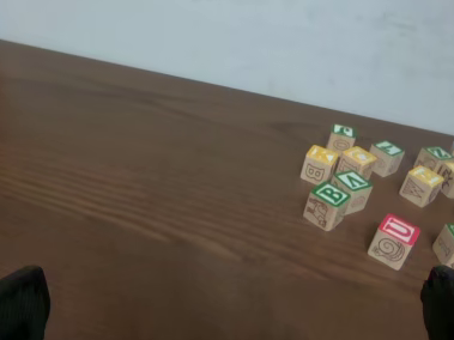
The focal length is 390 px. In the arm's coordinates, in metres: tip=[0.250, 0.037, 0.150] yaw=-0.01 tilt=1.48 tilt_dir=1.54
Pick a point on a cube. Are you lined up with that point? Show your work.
Cube: at (419, 188)
Where the gripper would land, going straight down: below the image
Offset right in the image ~ 0.224 m
Offset up in the image ~ 0.269 m
Image right, in the arm's axes = (cos(yaw), sin(yaw)) = (cos(-0.01), sin(-0.01)) = (1.000, -0.010)
Image up, in the arm's axes = (-sin(yaw), cos(yaw)) = (0.010, 1.000)
Move = offset right * image right + offset up * image up = 0.224 * (1.000, -0.010) + 0.269 * (0.010, 1.000) = (0.227, 0.267) m
Goal = tip + move = (0.250, 0.037) + (0.227, 0.267) = (0.477, 0.304) m
Length of the move = sqrt(0.227**2 + 0.267**2) = 0.350 m
Lined up (within 0.02 m)? 0.350 >= 0.02, so no
